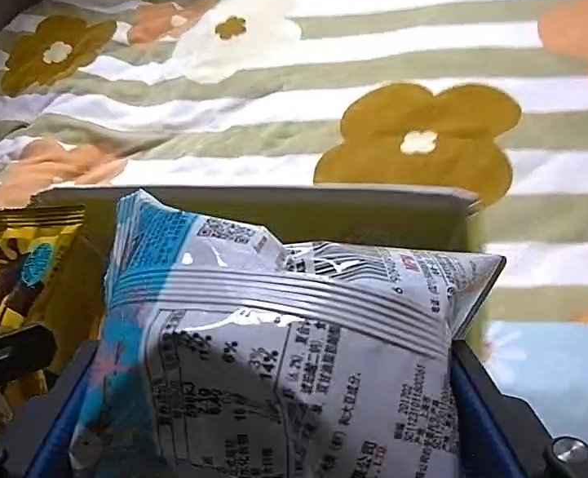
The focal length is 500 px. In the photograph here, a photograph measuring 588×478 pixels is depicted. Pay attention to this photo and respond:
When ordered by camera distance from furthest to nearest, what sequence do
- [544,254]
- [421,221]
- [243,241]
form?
1. [544,254]
2. [421,221]
3. [243,241]

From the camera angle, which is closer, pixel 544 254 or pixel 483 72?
pixel 544 254

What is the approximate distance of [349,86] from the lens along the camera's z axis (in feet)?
2.50

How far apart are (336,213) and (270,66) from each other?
2.239ft

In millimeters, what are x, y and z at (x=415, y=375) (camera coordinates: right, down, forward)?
(23, 26, 90)

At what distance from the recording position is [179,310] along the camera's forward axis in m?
0.09

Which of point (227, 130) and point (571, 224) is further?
point (227, 130)

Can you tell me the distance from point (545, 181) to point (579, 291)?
0.529 feet

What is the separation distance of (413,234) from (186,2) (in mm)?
1116

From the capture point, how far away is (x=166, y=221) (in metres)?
0.11

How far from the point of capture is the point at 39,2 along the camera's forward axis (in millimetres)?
1149

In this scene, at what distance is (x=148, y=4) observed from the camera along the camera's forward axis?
3.728 feet

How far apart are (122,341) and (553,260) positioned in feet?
1.69

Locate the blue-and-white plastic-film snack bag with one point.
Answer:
(278, 396)

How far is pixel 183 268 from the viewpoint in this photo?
3.84 inches

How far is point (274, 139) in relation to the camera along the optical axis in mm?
756

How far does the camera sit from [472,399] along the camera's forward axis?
9.2 centimetres

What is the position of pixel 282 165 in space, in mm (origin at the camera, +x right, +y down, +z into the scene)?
(-16, -106, 720)
